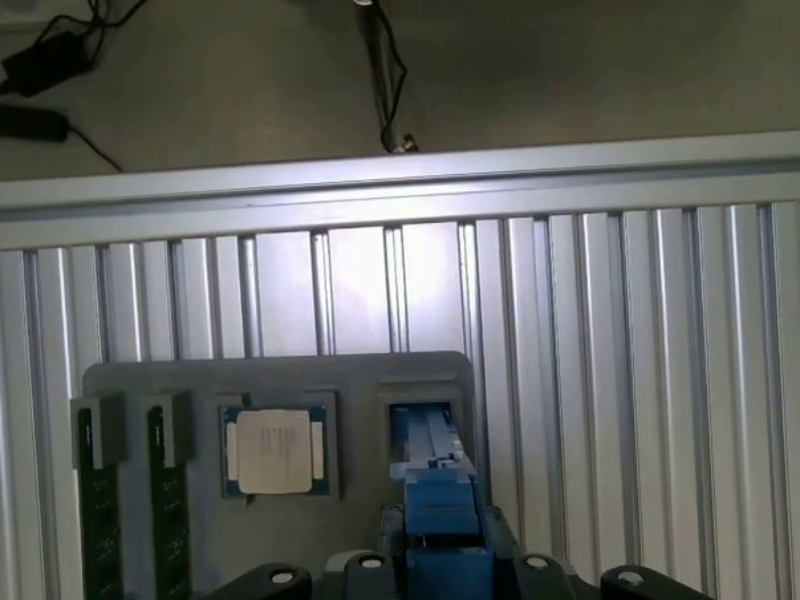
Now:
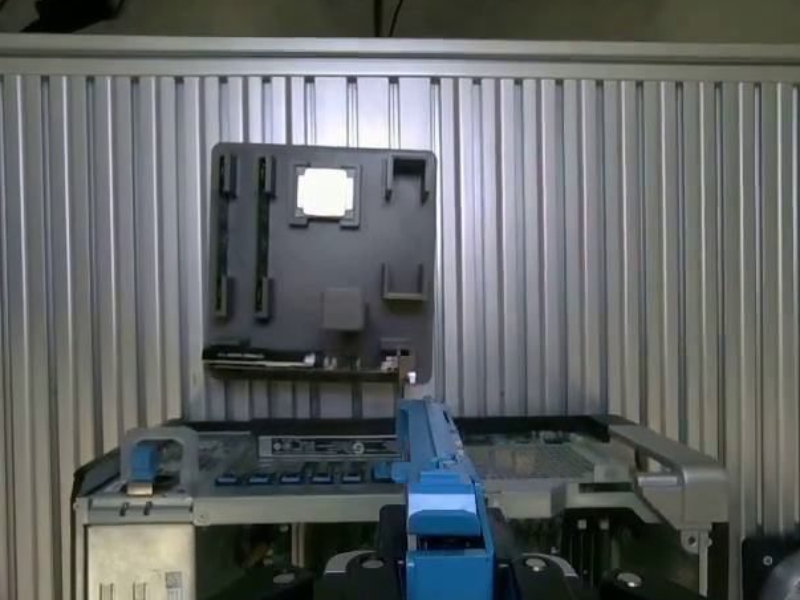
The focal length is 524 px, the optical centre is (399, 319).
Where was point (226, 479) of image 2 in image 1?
out of view
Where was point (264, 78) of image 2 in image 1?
[170, 243]
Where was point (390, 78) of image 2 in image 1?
[387, 227]
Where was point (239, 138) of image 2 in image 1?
[135, 354]
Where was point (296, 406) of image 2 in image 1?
out of view
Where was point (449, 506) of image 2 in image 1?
moved
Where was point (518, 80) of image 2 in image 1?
[614, 213]
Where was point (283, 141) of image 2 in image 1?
[208, 353]
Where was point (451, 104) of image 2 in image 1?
[497, 265]
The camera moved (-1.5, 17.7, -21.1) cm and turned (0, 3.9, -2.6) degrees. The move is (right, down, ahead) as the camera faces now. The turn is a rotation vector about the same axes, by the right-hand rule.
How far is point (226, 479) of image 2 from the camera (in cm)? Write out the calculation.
Match in image 1: out of view, so can't triangulate
Depth by eye ~ 33.9 cm
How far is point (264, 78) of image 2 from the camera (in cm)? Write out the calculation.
Match in image 1: (170, 243)
Lens distortion: small
Without the rotation = (170, 243) rotated by (0, -3.9, 2.6) degrees = (130, 229)
Parallax in y = 229 - 78 = 151 px
Pixels from centre = 229 - 319 = -90 px
Depth = (focal length * move down - pixels from centre * move ahead) / parallax = (524 * 17.7 - (-90) * (-21.1)) / 151 = (9274.8 - 1899) / 151 = 7375.8 / 151 = 48.8 cm
